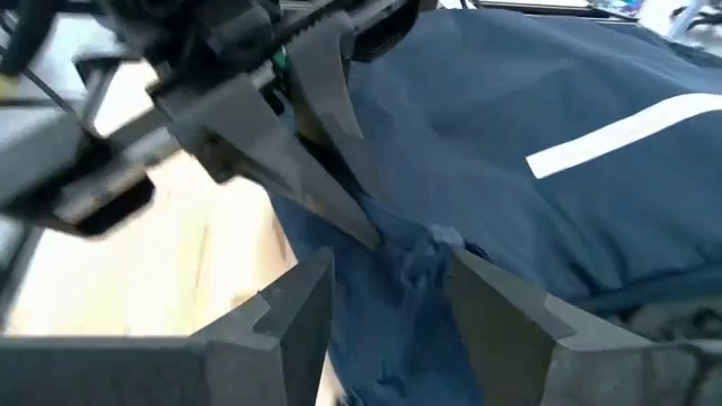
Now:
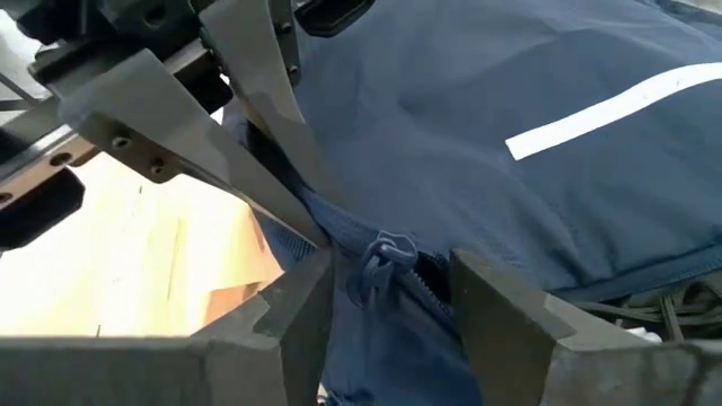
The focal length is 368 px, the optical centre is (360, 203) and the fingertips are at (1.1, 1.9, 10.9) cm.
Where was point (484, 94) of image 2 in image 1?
[506, 115]
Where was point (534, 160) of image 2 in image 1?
[553, 179]
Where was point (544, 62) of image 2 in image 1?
[560, 87]
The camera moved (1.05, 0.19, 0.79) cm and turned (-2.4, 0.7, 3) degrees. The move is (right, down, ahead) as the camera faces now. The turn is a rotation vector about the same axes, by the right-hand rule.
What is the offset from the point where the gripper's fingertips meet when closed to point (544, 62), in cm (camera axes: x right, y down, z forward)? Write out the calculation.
In image 1: (560, 87)
Lens distortion: small
Corrected for the turn = (560, 87) rotated by (2.4, -0.7, -3) degrees = (550, 60)
Parallax in x = 550 − 544 = 6 px, too small to triangulate
Depth ≈ 19.1 cm
Right of the camera ≈ 9.7 cm
Down from the camera ≈ -7.4 cm
From the fingertips = (right, down, depth) − fingertips = (9.7, -7.4, 19.1) − (1.1, 1.9, 10.9) = (8.6, -9.3, 8.2) cm
If I closed now, would that point be between the fingertips? no
